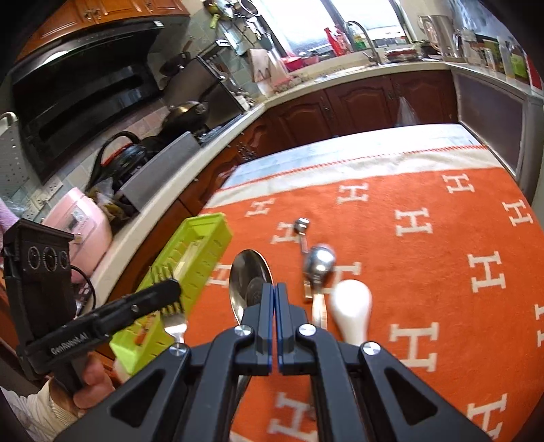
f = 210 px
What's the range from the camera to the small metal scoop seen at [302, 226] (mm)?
roughly 294 millimetres
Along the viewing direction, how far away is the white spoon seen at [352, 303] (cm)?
roughly 17.2 centimetres
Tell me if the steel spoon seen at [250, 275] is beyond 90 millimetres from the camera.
yes
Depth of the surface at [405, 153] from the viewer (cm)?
roughly 30.6 centimetres
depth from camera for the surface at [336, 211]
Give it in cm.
roughly 28.9 centimetres
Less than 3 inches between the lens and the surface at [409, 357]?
no
